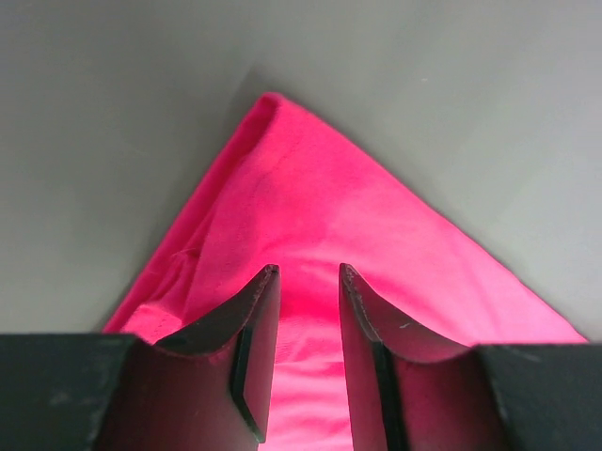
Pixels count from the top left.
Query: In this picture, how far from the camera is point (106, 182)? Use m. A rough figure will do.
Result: 0.13 m from the camera.
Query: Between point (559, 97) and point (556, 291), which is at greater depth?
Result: point (556, 291)
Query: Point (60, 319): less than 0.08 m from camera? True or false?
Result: false
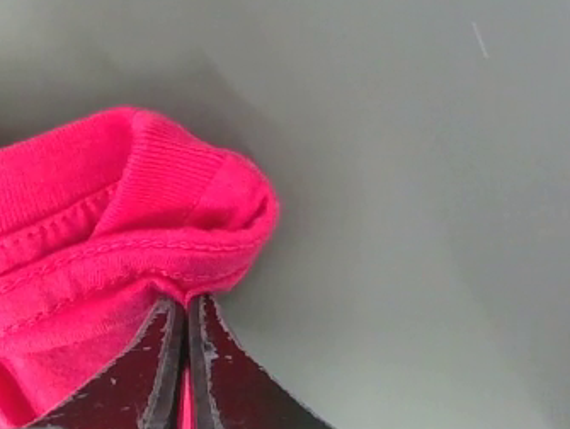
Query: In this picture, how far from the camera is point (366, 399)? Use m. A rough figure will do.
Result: 0.15 m from the camera.
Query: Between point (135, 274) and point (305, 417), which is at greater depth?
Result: point (135, 274)
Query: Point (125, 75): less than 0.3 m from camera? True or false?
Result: true
